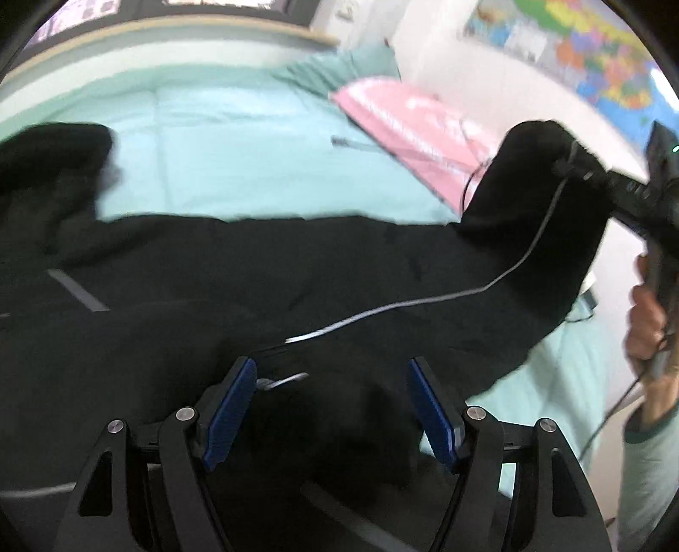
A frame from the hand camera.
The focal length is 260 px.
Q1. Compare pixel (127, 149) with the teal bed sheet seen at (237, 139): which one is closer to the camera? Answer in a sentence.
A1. Pretty sure it's pixel (127, 149).

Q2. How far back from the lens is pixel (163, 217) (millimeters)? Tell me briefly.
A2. Close to 222 mm.

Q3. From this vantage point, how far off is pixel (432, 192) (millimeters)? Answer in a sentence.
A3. Pixel (432, 192) sits about 488 mm away.

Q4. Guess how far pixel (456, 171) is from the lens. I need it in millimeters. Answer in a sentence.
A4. Its depth is about 464 mm.

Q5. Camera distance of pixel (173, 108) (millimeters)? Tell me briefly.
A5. Estimated at 377 mm.

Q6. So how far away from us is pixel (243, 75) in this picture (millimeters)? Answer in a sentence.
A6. The camera is 545 mm from pixel (243, 75).

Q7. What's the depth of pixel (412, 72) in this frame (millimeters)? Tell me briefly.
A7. About 743 mm from the camera.

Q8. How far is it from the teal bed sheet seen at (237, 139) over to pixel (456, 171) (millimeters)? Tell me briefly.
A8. Close to 410 mm.

